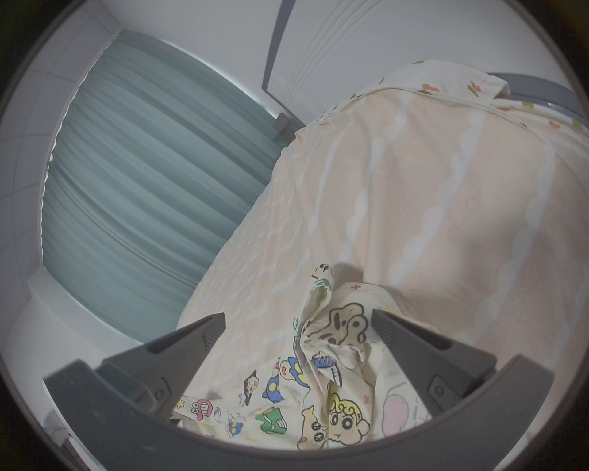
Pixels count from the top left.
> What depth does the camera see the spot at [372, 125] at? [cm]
14.0 cm.
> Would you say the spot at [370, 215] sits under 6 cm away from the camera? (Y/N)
N.
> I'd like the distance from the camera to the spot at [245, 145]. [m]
1.188 m.
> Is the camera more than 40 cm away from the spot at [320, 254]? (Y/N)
N.
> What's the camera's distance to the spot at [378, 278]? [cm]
12.2 cm.
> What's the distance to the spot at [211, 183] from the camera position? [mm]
1189 mm.
